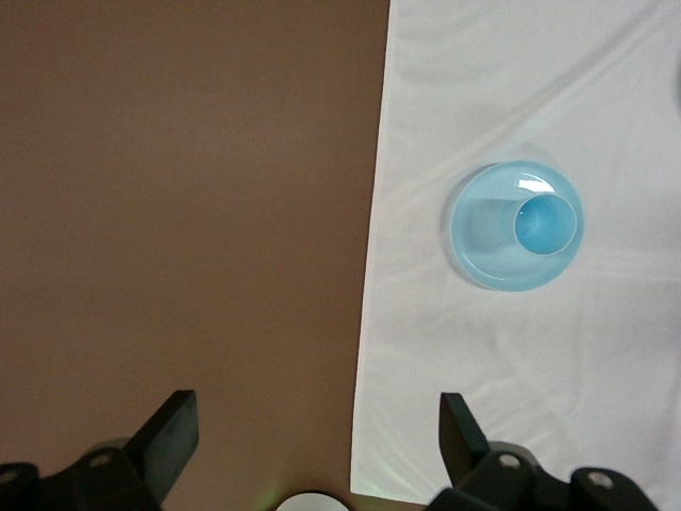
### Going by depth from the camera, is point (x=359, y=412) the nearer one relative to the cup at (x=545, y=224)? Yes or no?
No

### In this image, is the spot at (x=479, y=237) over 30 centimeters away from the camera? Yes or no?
Yes

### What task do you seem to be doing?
possibly setting or clearing a table

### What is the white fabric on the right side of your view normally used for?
covering a table

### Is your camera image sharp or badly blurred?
fairly sharp

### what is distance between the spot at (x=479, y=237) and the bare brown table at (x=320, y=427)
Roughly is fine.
About 39 centimeters

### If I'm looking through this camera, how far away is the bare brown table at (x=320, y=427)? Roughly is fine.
About 66 centimeters

